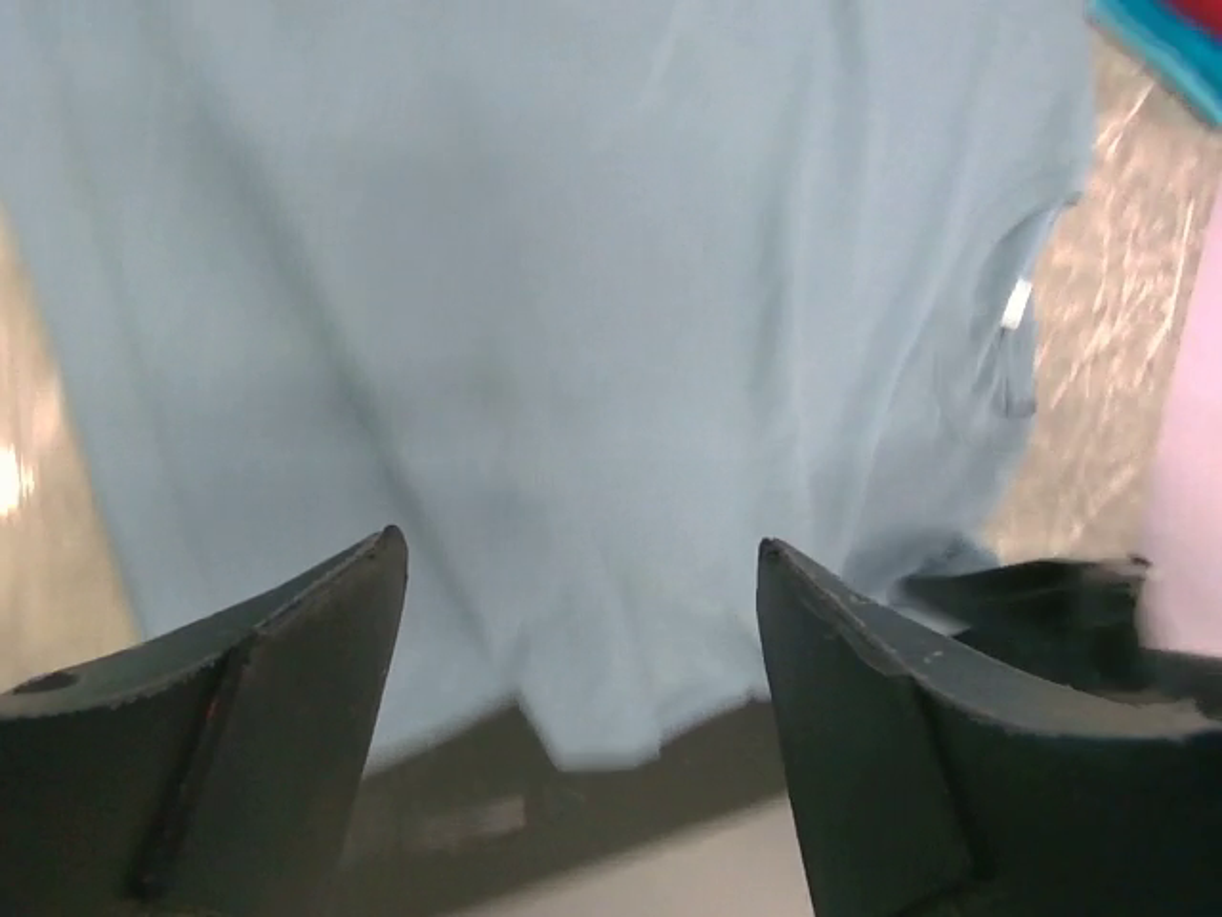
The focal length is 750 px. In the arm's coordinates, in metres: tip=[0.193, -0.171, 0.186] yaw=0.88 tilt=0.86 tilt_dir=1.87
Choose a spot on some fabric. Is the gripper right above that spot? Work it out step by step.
Fabric: pixel (596, 295)
Spot straight below the gripper: (357, 435)
Error right in the picture ≈ 0.107 m
Error up in the picture ≈ 0.056 m
Picture right, in the arm's axes = (cos(yaw), sin(yaw)) = (cos(0.88), sin(0.88)) = (0.637, 0.771)
Picture up, in the arm's axes = (-sin(yaw), cos(yaw)) = (-0.771, 0.637)
Move = error right × picture right + error up × picture up = 0.107 × (0.637, 0.771) + 0.056 × (-0.771, 0.637) = (0.025, 0.118) m
Goal = tip + move = (0.193, -0.171) + (0.025, 0.118) = (0.218, -0.053) m
Length of the move = √(0.025² + 0.118²) = 0.121 m
Lined up (within 0.02 m)? 0.121 ≥ 0.02, so no
